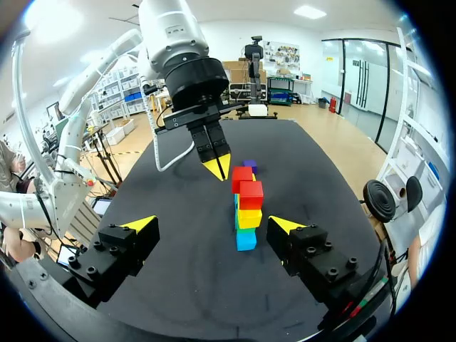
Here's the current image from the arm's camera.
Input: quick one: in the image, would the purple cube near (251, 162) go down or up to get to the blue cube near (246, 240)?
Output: down
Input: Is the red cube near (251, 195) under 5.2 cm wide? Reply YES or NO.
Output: YES.
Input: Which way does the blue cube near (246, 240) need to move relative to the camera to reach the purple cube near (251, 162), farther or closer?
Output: farther
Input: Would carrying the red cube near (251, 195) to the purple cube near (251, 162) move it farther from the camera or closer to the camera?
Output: farther
